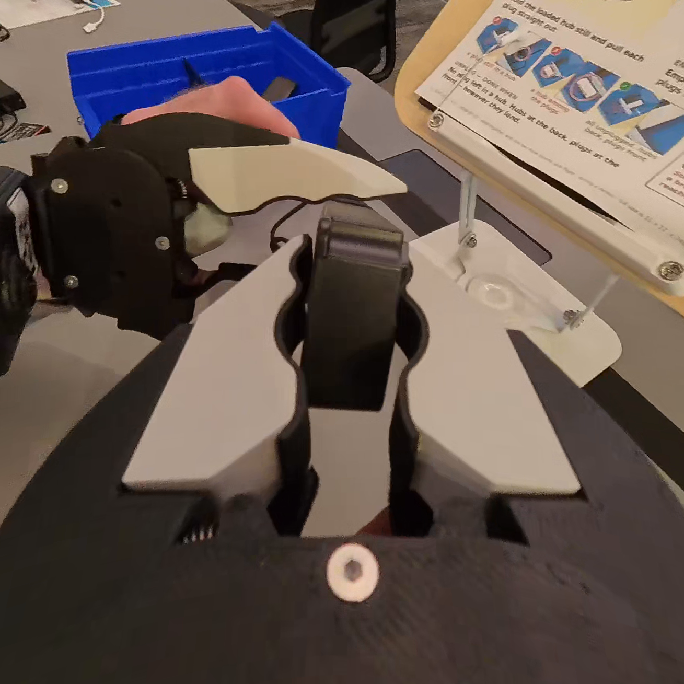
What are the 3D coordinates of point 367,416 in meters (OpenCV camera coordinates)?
(0.023, 0.059, 0.371)

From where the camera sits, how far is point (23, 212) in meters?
0.15

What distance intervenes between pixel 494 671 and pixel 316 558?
21mm

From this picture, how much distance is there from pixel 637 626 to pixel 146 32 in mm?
1171

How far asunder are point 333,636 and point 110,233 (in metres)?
0.17

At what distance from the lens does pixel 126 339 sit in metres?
0.39

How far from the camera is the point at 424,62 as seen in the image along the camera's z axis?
1.080ft

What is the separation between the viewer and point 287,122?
19.3 cm

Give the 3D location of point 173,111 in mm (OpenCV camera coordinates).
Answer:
(-79, -110, 186)

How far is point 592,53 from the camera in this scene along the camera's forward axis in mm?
265

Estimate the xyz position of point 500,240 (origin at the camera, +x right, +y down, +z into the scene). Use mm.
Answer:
(192, -126, 488)

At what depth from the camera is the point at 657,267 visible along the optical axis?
0.782ft

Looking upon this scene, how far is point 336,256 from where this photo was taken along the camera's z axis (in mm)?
98

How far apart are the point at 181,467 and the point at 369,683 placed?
0.125ft

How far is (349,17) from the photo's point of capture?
1164 mm

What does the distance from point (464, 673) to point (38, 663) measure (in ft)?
0.14

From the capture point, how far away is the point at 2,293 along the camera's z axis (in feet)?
0.37
